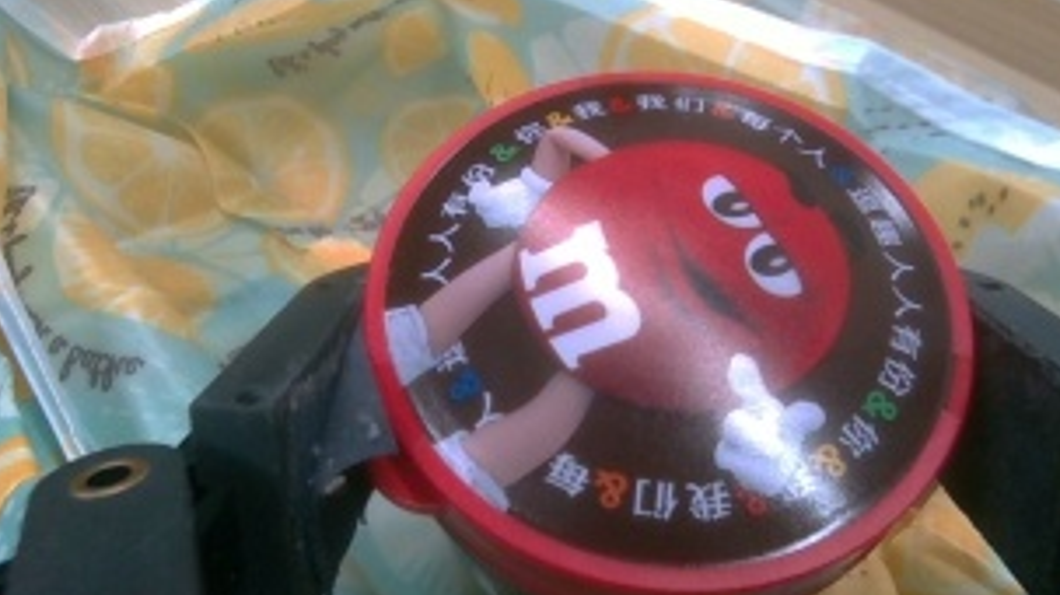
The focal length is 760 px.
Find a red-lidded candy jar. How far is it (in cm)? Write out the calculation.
Pixel: (666, 337)
Edge pixels: (448, 142), (861, 555)
Apparent size = √((861 - 448)² + (555 - 142)²) = 584 px
Real size ≈ 6.0 cm
Depth = focal length × real size / apparent size = 760 × 6.0 / 584 = 7.8 cm
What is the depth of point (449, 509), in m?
0.070
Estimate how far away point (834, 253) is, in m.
0.080
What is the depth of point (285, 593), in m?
0.068
